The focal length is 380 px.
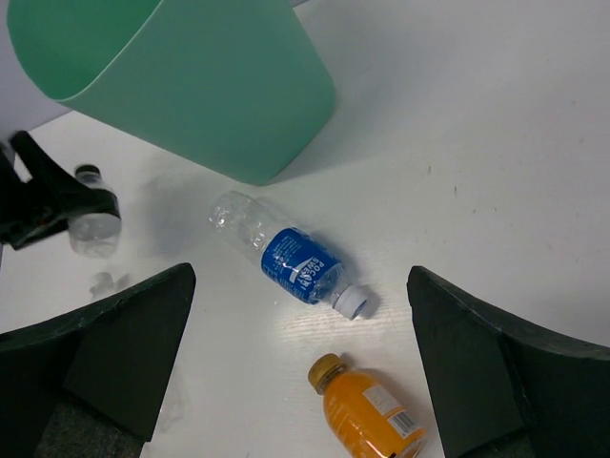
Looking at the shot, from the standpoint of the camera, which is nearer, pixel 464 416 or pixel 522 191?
pixel 464 416

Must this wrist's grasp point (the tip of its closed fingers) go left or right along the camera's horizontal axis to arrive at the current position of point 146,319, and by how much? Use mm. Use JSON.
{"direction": "left", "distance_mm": 44}

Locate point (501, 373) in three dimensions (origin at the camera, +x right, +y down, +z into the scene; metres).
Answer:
(0.037, 0.029, 0.072)

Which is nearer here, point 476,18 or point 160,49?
point 160,49

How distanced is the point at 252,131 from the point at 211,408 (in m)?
0.337

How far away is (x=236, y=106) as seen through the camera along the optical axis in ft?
1.139

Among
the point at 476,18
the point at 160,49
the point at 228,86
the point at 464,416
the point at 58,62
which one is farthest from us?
the point at 476,18

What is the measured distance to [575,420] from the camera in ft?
0.183

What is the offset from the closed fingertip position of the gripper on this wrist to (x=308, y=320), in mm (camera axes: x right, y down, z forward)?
(0, 88, 279)

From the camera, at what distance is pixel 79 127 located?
2.301 feet

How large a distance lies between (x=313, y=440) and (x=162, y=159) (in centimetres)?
44.9

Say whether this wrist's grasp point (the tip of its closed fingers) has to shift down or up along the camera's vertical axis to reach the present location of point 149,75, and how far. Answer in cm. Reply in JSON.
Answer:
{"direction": "up", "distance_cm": 12.9}

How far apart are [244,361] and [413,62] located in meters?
0.411

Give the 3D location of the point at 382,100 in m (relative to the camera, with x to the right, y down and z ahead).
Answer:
(0.083, -0.151, 0.448)

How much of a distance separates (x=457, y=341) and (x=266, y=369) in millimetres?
379

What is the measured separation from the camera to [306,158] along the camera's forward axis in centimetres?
47.5

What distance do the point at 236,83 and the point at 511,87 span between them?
283 mm

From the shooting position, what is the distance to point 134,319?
0.344 ft

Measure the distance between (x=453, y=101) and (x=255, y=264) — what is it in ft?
0.933

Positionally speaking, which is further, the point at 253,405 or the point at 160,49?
the point at 253,405

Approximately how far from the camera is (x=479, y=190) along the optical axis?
1.248 feet

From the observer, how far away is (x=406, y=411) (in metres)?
0.333

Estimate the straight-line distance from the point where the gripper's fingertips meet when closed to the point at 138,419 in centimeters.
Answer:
7.2

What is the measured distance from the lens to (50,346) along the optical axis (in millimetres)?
73

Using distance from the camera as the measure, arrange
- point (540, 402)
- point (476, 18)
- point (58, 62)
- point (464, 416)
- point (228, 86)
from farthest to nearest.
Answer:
1. point (476, 18)
2. point (58, 62)
3. point (228, 86)
4. point (464, 416)
5. point (540, 402)

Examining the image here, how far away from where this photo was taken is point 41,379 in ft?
0.230

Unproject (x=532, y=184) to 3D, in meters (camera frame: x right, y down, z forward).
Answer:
(0.213, -0.041, 0.361)
